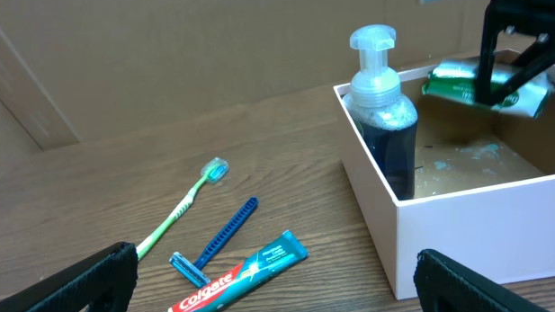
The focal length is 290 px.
what is distance of the spot at pixel [388, 195] to the camera
[cm] Tell me briefly. It's 18.1 cm away.
Report the depth value at the spot at pixel [469, 69]. [cm] Tell me briefly. Looks like 26.0 cm.
camera to the spot at pixel [171, 31] distance pls
[cm] Tell me briefly. Around 51.0 cm.
So how far away from us is the spot at pixel [247, 66] in this picture, in cm? Tell me briefly. 55.8 cm.
What distance is the spot at pixel [523, 145] from the camera at, in cm? Tell me briefly. Approximately 30.8 cm.
Depth of the spot at pixel [75, 93] from the viewer, in cm? Tell me briefly. Estimated at 55.7 cm.
How far does the spot at pixel [523, 145] sit from the spot at pixel [75, 93], in cm? Tell me briefly. 70.7 cm or so.
